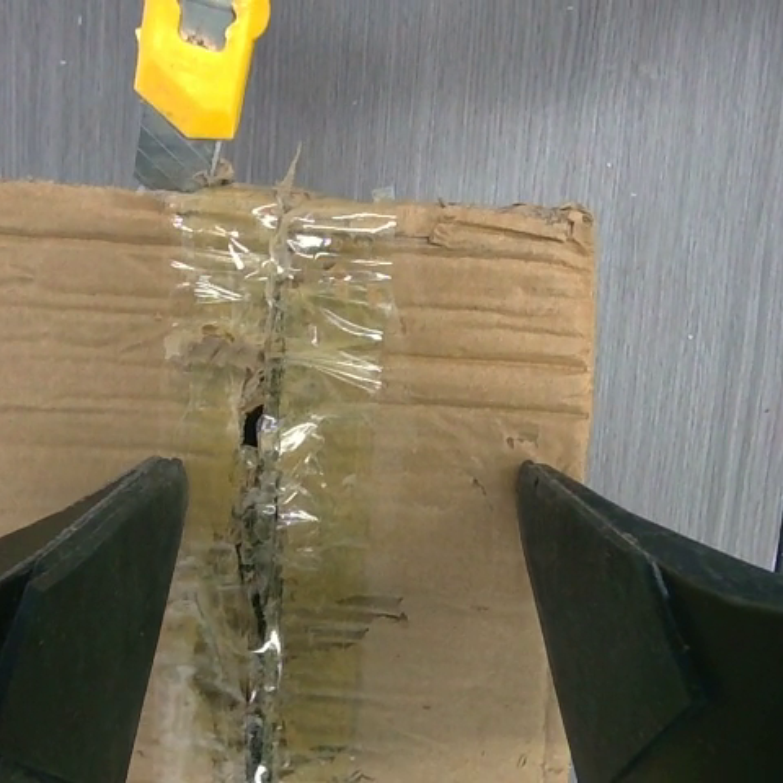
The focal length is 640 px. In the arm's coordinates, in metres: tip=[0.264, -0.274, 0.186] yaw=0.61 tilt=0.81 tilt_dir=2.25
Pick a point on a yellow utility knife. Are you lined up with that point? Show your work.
Yellow utility knife: pixel (193, 41)
Where the gripper would land if it went straight down: (349, 473)
Error right in the image ≈ -0.032 m
Error up in the image ≈ 0.092 m
Image right, in the arm's axes = (cos(yaw), sin(yaw)) = (cos(0.61), sin(0.61)) = (0.820, 0.573)
Image up, in the arm's axes = (-sin(yaw), cos(yaw)) = (-0.573, 0.820)
Move = error right · image right + error up · image up = -0.032 · (0.820, 0.573) + 0.092 · (-0.573, 0.820) = (-0.079, 0.057) m
New position = tip + move = (0.264, -0.274) + (-0.079, 0.057) = (0.185, -0.217) m
Distance to move = √((-0.079)² + 0.057²) = 0.097 m
Lined up (within 0.02 m)? 0.097 ≥ 0.02, so no
